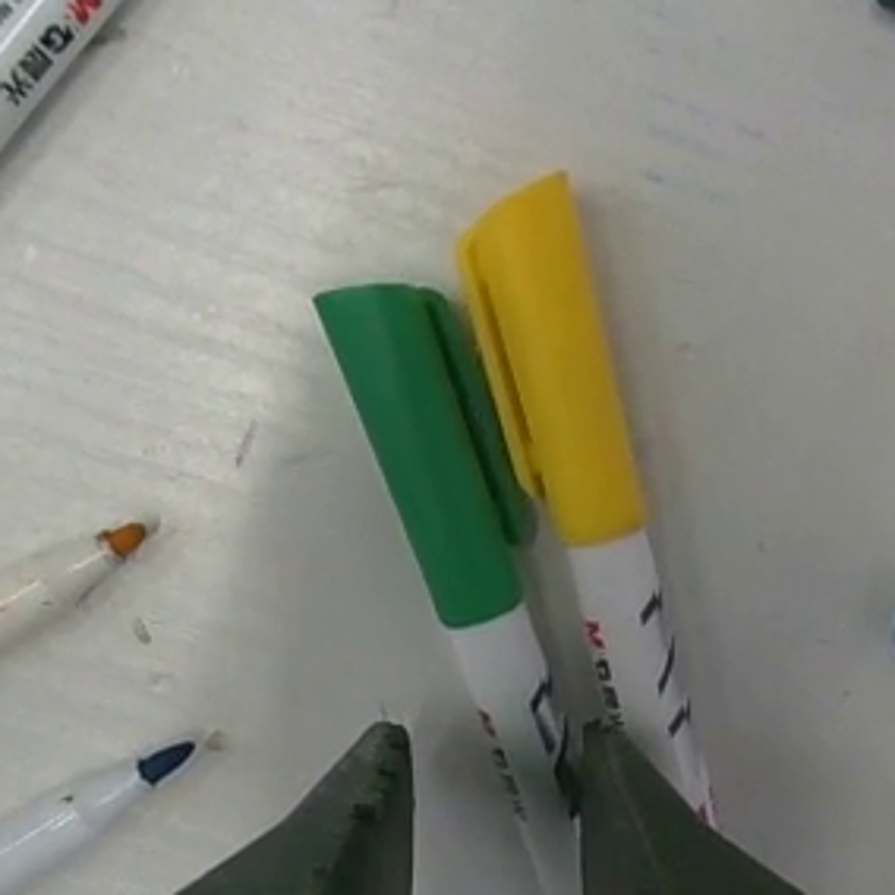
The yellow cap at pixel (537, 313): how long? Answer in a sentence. My estimate is 4.0cm.
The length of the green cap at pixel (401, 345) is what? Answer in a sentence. That's around 4.0cm.
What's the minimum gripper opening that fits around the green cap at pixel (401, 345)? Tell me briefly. Looks like 1.5cm.
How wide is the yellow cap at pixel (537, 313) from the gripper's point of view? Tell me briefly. Somewhere near 1.4cm.
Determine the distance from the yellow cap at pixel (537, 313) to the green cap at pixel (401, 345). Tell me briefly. Looks like 1.6cm.
